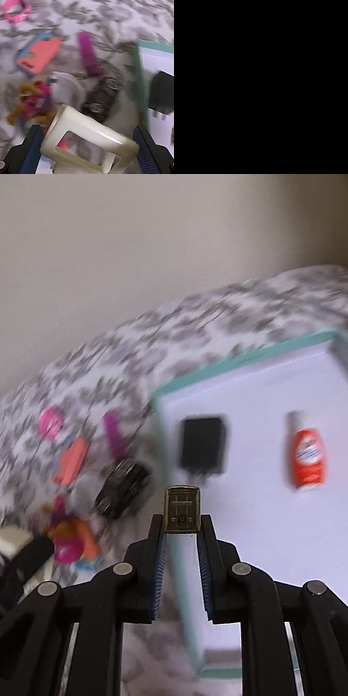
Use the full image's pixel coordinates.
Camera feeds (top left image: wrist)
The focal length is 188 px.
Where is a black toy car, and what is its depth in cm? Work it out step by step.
Location: (103, 99)
Endpoints: (89, 92), (114, 104)
Size in the image = √((114 − 89)² + (104 − 92)²) = 28 px
Real size ≈ 3.3 cm
Distance from the camera = focal length × real size ÷ size in the image = 188 × 3.3 ÷ 28 = 22.2 cm
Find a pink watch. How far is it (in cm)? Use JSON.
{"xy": [15, 10], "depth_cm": 31.3}
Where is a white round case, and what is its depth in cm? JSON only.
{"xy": [64, 86], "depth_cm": 25.1}
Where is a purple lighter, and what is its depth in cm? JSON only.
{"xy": [89, 54], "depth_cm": 28.1}
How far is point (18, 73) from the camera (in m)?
0.253
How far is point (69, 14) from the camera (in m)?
0.325
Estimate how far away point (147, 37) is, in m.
0.336
